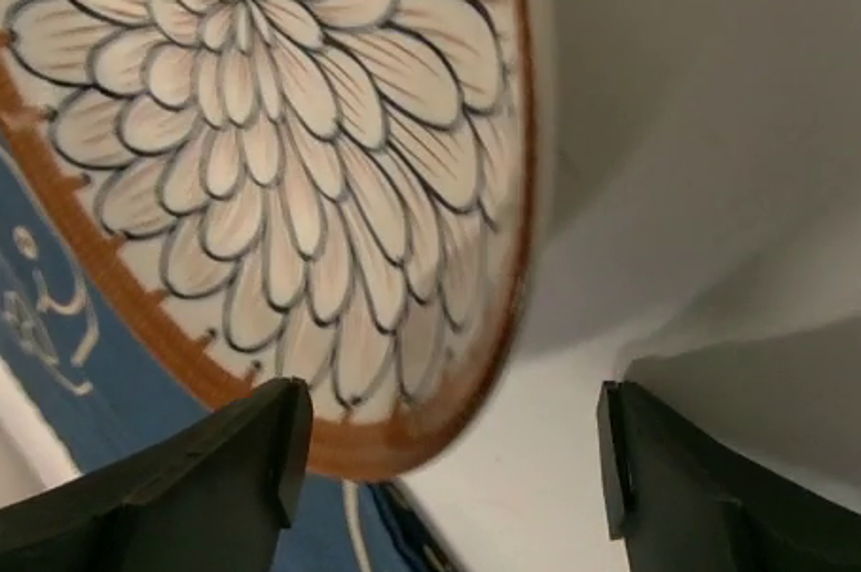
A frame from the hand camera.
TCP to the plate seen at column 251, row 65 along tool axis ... 7 centimetres.
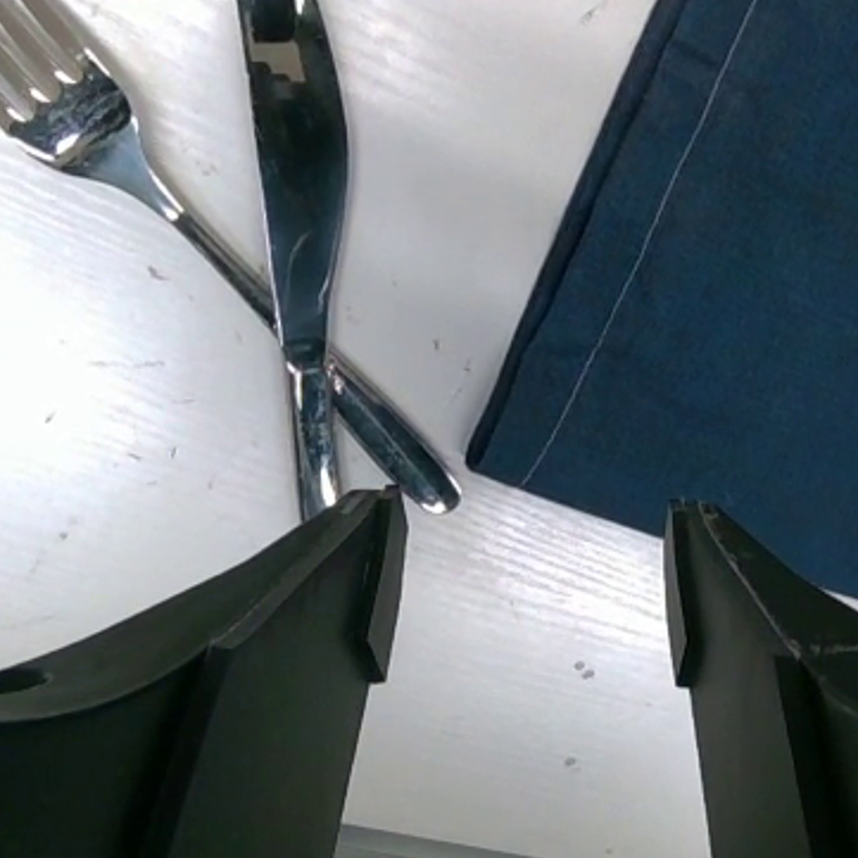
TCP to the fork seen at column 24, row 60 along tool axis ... 11 centimetres.
